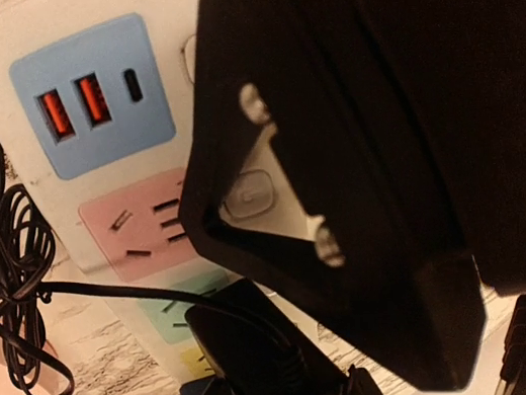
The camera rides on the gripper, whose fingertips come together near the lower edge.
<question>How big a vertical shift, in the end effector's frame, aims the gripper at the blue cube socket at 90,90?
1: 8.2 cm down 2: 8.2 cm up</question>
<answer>2</answer>
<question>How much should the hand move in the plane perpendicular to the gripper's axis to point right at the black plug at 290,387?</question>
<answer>0.3 cm right, then 0.5 cm up.</answer>
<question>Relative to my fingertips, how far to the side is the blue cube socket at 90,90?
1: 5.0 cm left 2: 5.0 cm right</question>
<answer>1</answer>
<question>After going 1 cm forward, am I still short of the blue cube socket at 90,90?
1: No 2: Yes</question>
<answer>2</answer>
